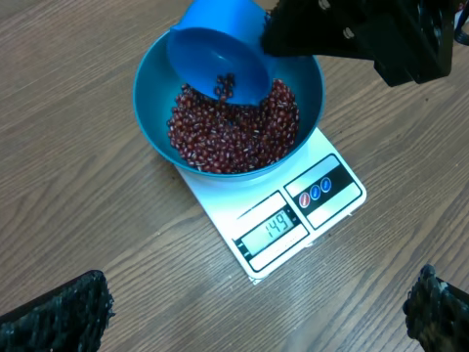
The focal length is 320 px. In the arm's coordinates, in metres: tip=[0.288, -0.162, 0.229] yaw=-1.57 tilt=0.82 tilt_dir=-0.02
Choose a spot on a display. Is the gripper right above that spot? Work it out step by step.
Display: at (277, 224)
Spot straight below the gripper: (258, 294)
Error right in the image: about 0.018 m
Error up in the image: about 0.067 m
Image right, in the arm's axes = (cos(yaw), sin(yaw)) = (cos(-1.57), sin(-1.57)) = (0.001, -1.000)
Image up, in the arm's axes = (-sin(yaw), cos(yaw)) = (1.000, 0.001)
Move = error right * image right + error up * image up = 0.018 * (0.001, -1.000) + 0.067 * (1.000, 0.001) = (0.067, -0.018) m
Target = tip + move = (0.288, -0.162) + (0.067, -0.018) = (0.355, -0.180) m
Length of the move = sqrt(0.067^2 + (-0.018)^2) = 0.069 m
Lined up (within 0.02 m)? 0.069 >= 0.02, so no
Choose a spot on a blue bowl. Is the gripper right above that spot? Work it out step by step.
Blue bowl: at (158, 82)
Spot straight below the gripper: (258, 294)
Error right in the image: about -0.100 m
Error up in the image: about 0.188 m
Image right, in the arm's axes = (cos(yaw), sin(yaw)) = (cos(-1.57), sin(-1.57)) = (0.001, -1.000)
Image up, in the arm's axes = (-sin(yaw), cos(yaw)) = (1.000, 0.001)
Move = error right * image right + error up * image up = -0.100 * (0.001, -1.000) + 0.188 * (1.000, 0.001) = (0.188, 0.100) m
Target = tip + move = (0.288, -0.162) + (0.188, 0.100) = (0.476, -0.062) m
Length of the move = sqrt(0.188^2 + 0.100^2) = 0.213 m
Lined up (within 0.02 m)? 0.213 >= 0.02, so no
